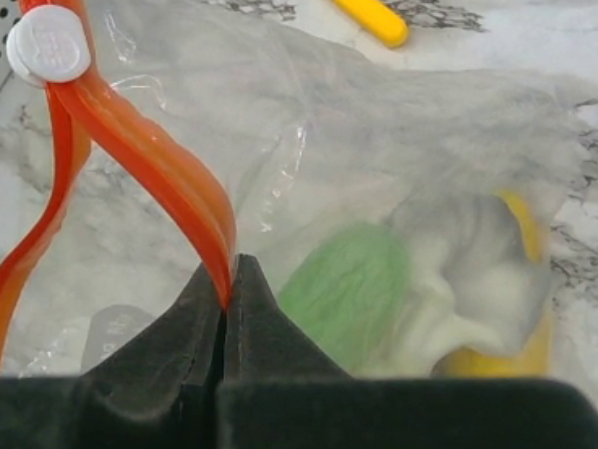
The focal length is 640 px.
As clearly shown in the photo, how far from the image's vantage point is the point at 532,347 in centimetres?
30.4

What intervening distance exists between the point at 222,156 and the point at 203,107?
40 millimetres

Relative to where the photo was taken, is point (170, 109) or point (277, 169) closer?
point (277, 169)

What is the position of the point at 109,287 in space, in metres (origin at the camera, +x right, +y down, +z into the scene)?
(-0.126, 0.042, 0.418)

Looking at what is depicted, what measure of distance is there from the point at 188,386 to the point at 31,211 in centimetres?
41.9

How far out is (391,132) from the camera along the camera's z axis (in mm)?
382

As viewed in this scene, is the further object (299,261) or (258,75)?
(258,75)

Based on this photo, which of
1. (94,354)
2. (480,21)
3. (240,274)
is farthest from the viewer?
(94,354)

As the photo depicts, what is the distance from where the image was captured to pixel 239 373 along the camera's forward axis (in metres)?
0.08

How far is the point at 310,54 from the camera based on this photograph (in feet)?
1.34

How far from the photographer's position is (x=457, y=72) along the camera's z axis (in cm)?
37.7

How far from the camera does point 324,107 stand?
39.8cm

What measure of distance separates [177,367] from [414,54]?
13.37 inches

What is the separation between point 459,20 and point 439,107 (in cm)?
5.8

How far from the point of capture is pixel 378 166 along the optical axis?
380mm

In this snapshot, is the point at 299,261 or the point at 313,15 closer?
the point at 299,261

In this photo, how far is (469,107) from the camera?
0.37 metres

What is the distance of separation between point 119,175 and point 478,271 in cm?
25.4

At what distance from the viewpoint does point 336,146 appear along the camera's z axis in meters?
0.39

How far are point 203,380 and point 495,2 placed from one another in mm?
360

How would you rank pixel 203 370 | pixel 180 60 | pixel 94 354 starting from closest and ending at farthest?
pixel 203 370, pixel 94 354, pixel 180 60

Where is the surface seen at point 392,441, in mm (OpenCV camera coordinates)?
(5, 11, 33)

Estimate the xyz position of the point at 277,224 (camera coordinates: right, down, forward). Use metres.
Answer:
(-0.013, 0.000, 0.391)
